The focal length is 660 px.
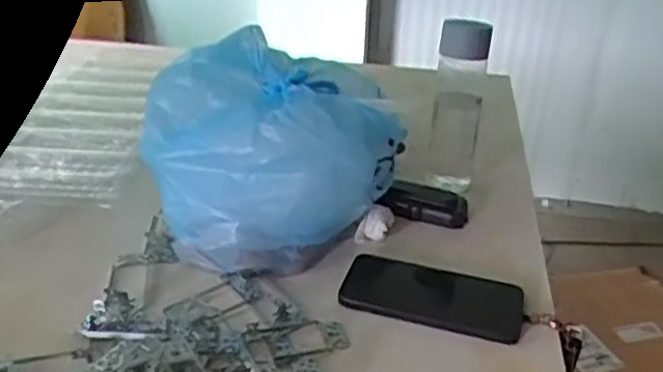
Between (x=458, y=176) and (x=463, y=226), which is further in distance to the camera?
(x=458, y=176)

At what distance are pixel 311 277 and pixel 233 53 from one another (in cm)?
26.1

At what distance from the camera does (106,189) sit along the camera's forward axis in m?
0.695

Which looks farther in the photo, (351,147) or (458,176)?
(458,176)

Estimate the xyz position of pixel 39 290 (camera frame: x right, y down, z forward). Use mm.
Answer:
(-299, 107, 678)

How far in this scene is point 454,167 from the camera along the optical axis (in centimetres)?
84.0

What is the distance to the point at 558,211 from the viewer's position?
2.119 meters

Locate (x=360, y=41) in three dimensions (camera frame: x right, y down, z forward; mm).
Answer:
(84, -415, 1906)

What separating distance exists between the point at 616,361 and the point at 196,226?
76.6 cm

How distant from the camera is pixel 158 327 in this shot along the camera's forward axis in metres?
0.564

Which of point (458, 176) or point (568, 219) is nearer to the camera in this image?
point (458, 176)

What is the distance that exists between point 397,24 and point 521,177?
1.300 meters

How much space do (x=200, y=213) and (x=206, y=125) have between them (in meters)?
0.088

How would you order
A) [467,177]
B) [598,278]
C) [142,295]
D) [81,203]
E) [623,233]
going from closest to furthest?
1. [142,295]
2. [81,203]
3. [467,177]
4. [598,278]
5. [623,233]

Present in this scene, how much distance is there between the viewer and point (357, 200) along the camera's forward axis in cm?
67.8

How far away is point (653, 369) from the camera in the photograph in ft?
3.452

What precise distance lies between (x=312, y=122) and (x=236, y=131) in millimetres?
74

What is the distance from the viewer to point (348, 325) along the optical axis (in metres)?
0.600

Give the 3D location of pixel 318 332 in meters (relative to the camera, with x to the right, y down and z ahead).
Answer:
(-0.012, 0.128, 0.581)

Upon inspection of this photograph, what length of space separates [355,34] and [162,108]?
4.345 ft

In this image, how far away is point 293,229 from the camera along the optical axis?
652 mm

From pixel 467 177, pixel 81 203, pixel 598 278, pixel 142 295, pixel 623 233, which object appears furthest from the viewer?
pixel 623 233

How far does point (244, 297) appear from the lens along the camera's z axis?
0.619m
